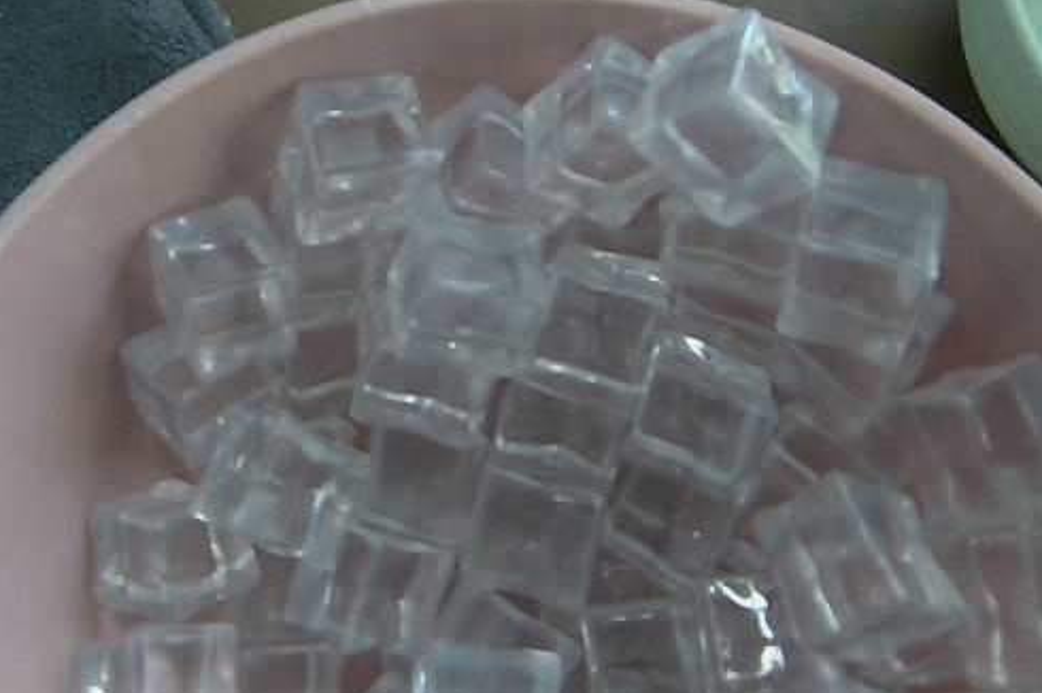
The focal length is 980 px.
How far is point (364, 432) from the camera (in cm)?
18.6
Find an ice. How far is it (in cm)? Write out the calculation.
Position in the image: (732, 124)
Edges: (665, 48), (803, 193)
Apparent size = √((803 − 665)² + (193 − 48)²) = 200 px
True size ≈ 3.3 cm
Distance = focal length × true size ÷ apparent size = 980 × 3.3 ÷ 200 = 16.2 cm
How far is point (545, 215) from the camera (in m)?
0.175
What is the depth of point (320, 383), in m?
0.186
